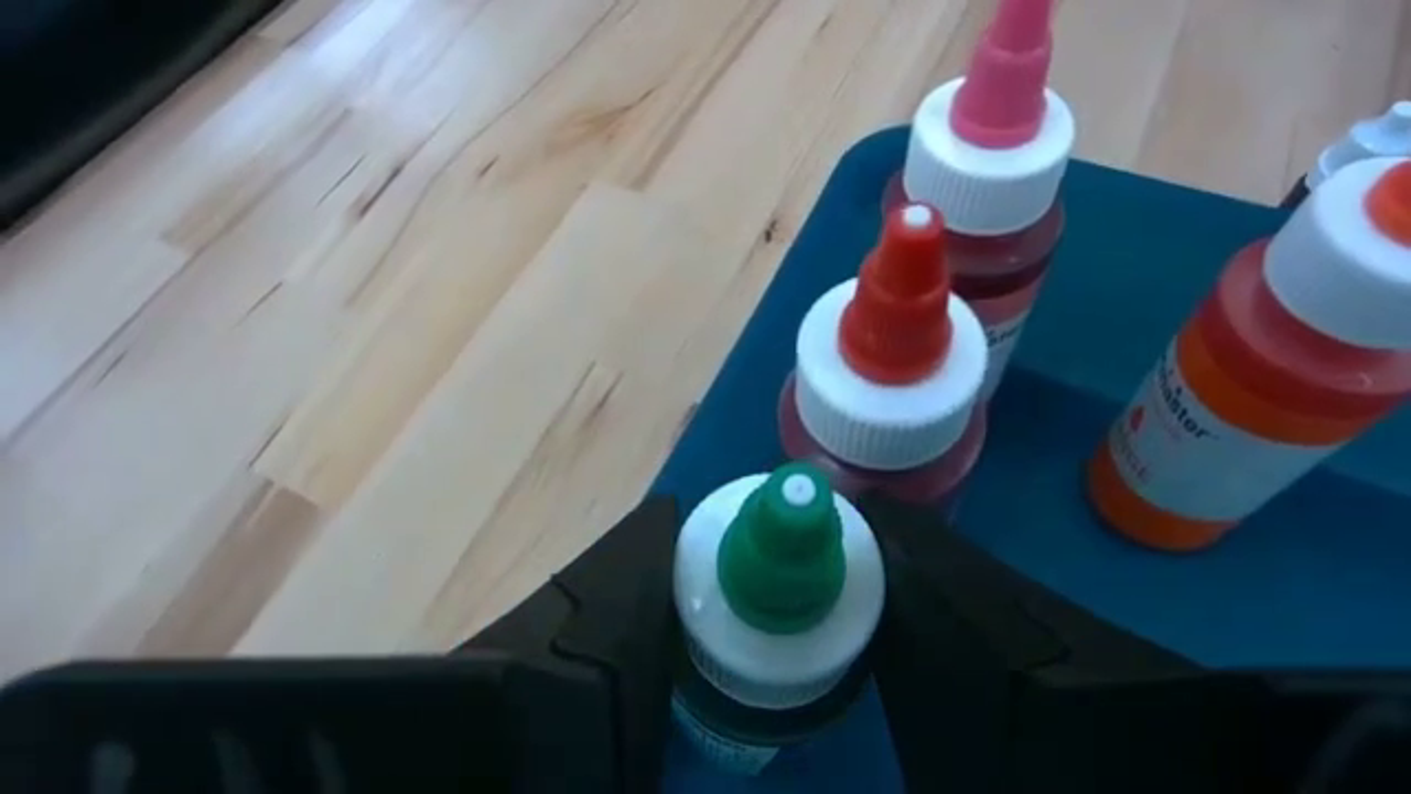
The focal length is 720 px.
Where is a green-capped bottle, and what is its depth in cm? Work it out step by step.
Location: (777, 578)
Edges: (679, 616), (877, 620)
Size in the image = √((877 − 679)² + (620 − 616)²) = 198 px
True size ≈ 2.4 cm
Distance = focal length × true size / size in the image = 720 × 2.4 / 198 = 8.7 cm
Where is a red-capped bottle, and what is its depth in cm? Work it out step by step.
Location: (891, 365)
Edges: (796, 339), (984, 361)
Size in the image = √((984 − 796)² + (361 − 339)²) = 189 px
True size ≈ 2.6 cm
Distance = focal length × true size / size in the image = 720 × 2.6 / 189 = 9.9 cm
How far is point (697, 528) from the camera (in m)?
0.09
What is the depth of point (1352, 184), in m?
0.10
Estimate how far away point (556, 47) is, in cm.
31.4
